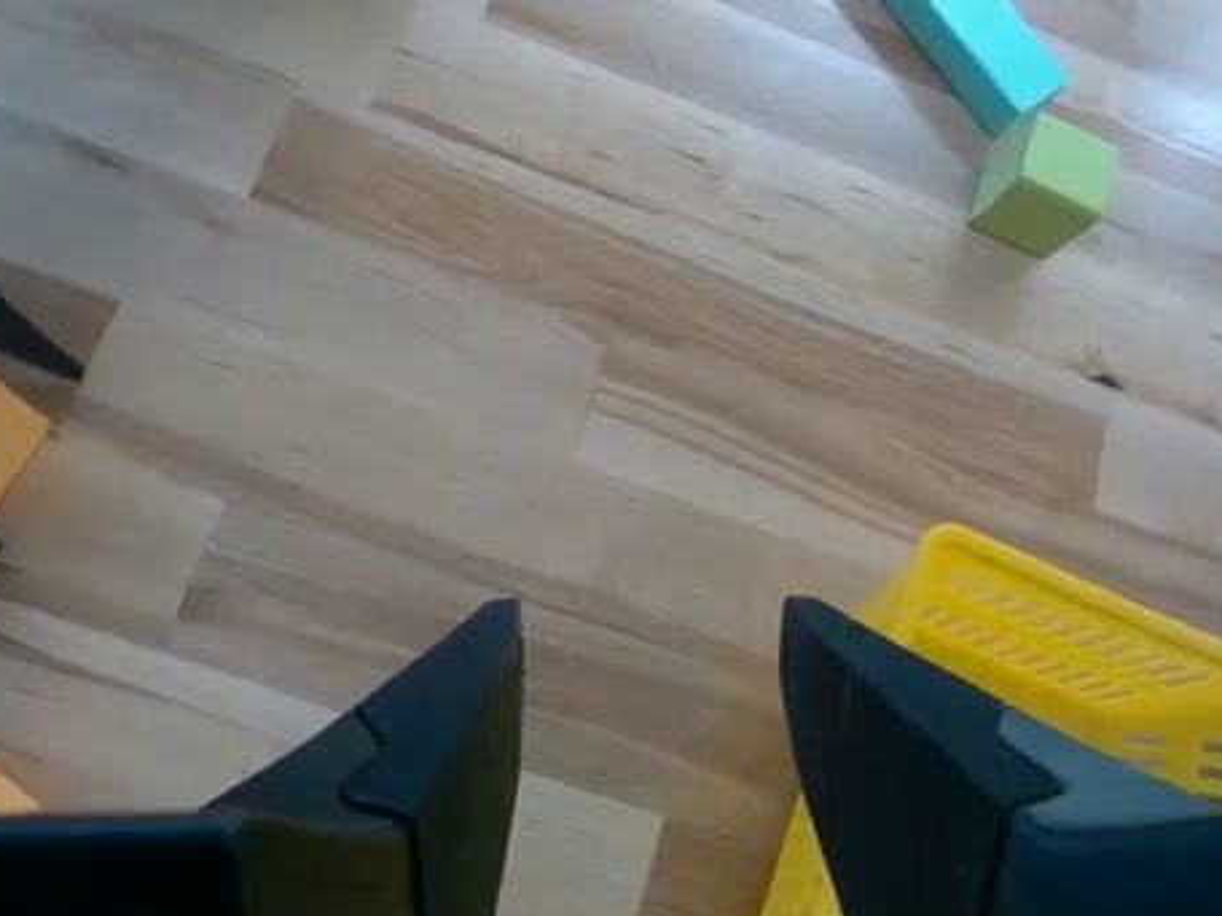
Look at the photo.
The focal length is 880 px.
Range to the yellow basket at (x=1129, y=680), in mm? about 245 mm
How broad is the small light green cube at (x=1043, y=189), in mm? about 41 mm
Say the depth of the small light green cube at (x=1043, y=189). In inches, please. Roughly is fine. about 11 in
